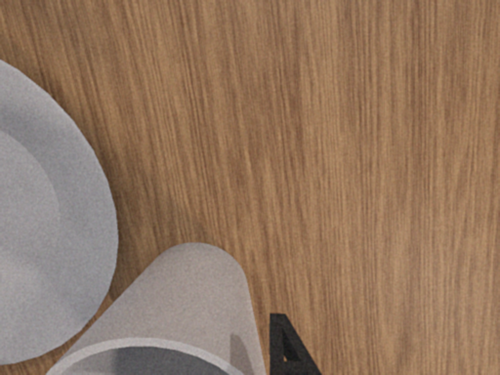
* **point column 90, row 312 horizontal side vs hand:** left
* **left or right from the gripper to point column 389, row 187:** right
* **the cup at column 175, row 315 sideways distance from gripper (cm; count left as positive):** -1
* **horizontal and vertical gripper correction for point column 435, row 146 (cm; positive means left and up):** (-12, 3)
